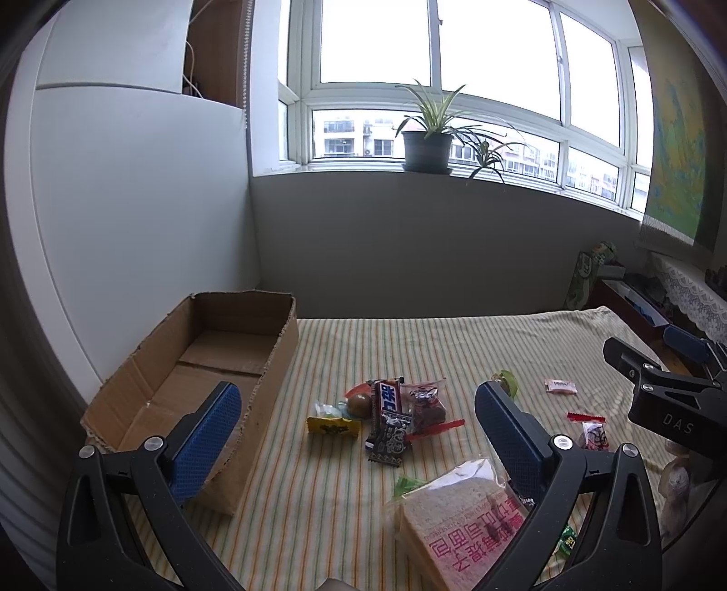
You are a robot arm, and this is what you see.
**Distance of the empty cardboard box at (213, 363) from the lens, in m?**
about 0.309 meters

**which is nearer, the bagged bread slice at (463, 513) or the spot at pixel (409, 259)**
the bagged bread slice at (463, 513)

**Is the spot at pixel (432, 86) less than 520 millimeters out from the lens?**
no

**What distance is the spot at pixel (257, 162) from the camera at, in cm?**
about 69.7 centimeters

